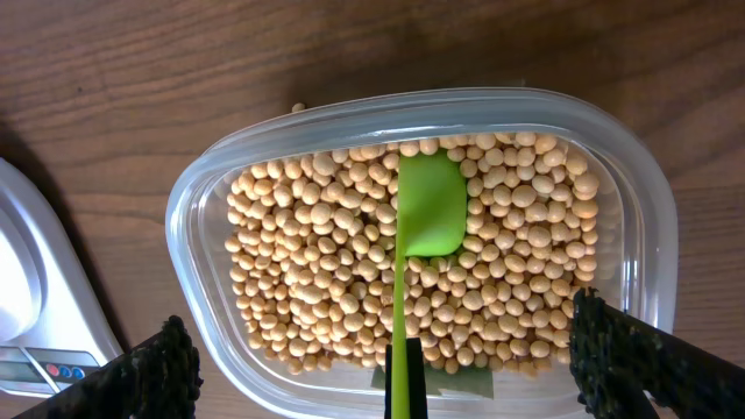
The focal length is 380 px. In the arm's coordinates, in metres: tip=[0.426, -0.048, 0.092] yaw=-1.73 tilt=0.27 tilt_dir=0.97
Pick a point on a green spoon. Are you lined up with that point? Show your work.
Green spoon: at (431, 231)
Going straight down, the gripper lands at: (402, 260)
Error right in the image ≈ 0.011 m
Error up in the image ≈ 0.014 m
Image right, in the arm's axes = (cos(yaw), sin(yaw)) = (cos(-1.73), sin(-1.73)) = (-0.159, -0.987)
Image up, in the arm's axes = (-sin(yaw), cos(yaw)) = (0.987, -0.159)
Move = error right × image right + error up × image up = 0.011 × (-0.159, -0.987) + 0.014 × (0.987, -0.159) = (0.012, -0.013) m
Goal = tip + move = (0.426, -0.048) + (0.012, -0.013) = (0.438, -0.061) m
Length of the move = √(0.012² + (-0.013)²) = 0.018 m
Lined up (within 0.02 m)? 0.018 < 0.02, so yes
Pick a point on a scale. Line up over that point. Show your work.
Scale: at (58, 341)
Going straight down, the gripper lands at: (402, 260)
Error right in the image ≈ -0.253 m
Error up in the image ≈ -0.115 m
Image right, in the arm's axes = (cos(yaw), sin(yaw)) = (cos(-1.73), sin(-1.73)) = (-0.159, -0.987)
Image up, in the arm's axes = (-sin(yaw), cos(yaw)) = (0.987, -0.159)
Move = error right × image right + error up × image up = -0.253 × (-0.159, -0.987) + (-0.115) × (0.987, -0.159) = (-0.073, 0.268) m
Goal = tip + move = (0.426, -0.048) + (-0.073, 0.268) = (0.353, 0.220) m
Length of the move = √((-0.073)² + 0.268²) = 0.278 m
Lined up to begin with (within 0.02 m)? 0.278 ≥ 0.02, so no
